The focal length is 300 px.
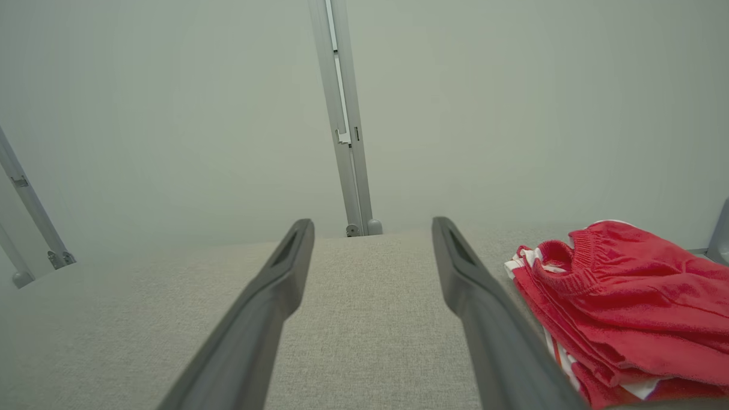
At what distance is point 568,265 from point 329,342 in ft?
0.811

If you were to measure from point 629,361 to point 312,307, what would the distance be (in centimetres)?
27.6

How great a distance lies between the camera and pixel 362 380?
25.1 cm

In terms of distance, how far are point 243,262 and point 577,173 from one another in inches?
30.77

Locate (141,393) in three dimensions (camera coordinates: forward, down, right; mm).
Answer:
(263, 174, -206)

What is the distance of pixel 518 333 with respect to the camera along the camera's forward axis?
0.065 meters

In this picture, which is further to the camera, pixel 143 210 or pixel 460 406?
pixel 143 210

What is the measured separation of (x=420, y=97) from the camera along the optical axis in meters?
0.698

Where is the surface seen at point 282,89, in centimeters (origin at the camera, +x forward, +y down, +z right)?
(71.4, -28.1, -20.0)

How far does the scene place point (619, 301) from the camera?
22.1cm

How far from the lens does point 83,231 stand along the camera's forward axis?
3.003 feet

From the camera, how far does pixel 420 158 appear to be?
754 millimetres

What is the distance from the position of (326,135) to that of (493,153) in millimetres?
419

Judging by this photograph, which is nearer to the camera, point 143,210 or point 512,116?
point 512,116

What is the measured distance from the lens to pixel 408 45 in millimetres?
658

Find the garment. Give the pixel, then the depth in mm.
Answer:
(633, 300), 221 mm

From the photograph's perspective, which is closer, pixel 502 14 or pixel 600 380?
pixel 600 380

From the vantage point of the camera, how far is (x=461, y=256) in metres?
0.092
